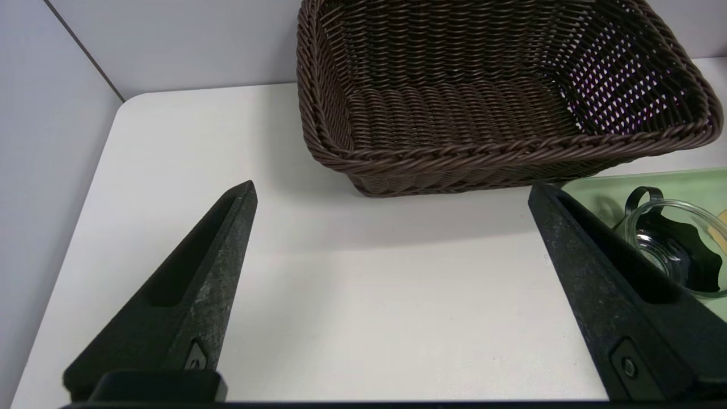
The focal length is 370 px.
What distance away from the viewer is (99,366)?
0.061m

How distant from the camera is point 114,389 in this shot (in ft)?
0.184

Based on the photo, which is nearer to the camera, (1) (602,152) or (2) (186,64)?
(1) (602,152)

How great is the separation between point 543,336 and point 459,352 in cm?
6.5

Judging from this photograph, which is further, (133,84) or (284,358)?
(133,84)

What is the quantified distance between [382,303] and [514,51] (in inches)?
11.45

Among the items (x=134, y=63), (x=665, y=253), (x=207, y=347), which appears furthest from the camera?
(x=134, y=63)

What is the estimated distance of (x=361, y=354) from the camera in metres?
0.268

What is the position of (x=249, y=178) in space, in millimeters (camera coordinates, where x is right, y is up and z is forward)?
(-106, 23, 351)

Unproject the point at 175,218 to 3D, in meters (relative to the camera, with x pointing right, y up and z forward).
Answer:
(-0.166, -0.015, 0.330)

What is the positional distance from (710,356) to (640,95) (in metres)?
0.319

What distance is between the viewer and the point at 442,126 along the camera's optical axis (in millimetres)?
365

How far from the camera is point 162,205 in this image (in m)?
0.337

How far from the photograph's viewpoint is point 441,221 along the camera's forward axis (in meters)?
0.323

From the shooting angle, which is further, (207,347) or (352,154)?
(352,154)

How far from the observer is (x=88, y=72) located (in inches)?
14.51

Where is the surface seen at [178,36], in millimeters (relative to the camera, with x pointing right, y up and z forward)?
(-179, 163, 359)

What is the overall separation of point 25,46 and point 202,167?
0.537ft

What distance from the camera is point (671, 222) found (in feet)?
0.932

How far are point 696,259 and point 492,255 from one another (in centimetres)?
14.7

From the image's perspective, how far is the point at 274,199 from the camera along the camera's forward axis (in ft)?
1.110

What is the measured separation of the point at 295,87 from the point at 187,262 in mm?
364

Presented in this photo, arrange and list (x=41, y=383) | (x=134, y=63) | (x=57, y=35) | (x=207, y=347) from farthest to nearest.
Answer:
(x=134, y=63) > (x=57, y=35) > (x=41, y=383) > (x=207, y=347)
